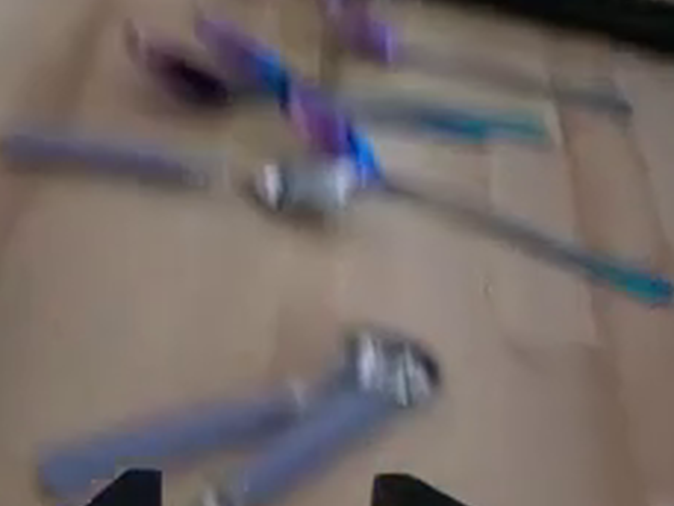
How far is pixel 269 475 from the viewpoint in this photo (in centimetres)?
30.3

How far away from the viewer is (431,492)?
0.100 metres

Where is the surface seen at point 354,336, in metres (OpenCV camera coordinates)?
(0.006, 0.033, 0.375)

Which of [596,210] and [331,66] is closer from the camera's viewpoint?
[596,210]

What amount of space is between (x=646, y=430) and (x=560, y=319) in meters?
0.064

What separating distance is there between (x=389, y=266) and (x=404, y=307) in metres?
0.028

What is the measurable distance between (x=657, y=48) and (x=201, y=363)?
496 millimetres

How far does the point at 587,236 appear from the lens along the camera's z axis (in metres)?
0.488

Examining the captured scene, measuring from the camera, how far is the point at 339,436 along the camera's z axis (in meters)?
0.327

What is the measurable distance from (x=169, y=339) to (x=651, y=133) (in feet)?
1.220

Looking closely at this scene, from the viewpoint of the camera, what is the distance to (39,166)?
41.9 centimetres

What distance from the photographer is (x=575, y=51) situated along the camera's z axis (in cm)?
68.8

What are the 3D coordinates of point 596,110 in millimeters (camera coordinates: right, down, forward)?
(153, -84, 618)

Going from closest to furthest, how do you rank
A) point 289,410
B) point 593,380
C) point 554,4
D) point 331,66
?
point 289,410
point 593,380
point 331,66
point 554,4

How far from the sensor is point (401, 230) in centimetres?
45.1

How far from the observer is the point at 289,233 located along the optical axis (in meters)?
0.425

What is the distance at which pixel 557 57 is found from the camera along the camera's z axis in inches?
26.40

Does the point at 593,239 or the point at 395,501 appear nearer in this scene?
the point at 395,501

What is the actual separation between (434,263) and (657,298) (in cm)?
10.5

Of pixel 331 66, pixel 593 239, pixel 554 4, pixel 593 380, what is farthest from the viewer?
pixel 554 4

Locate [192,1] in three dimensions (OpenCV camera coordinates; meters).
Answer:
(-0.091, -0.155, 0.604)

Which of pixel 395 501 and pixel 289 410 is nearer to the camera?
pixel 395 501

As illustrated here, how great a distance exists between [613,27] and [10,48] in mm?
420
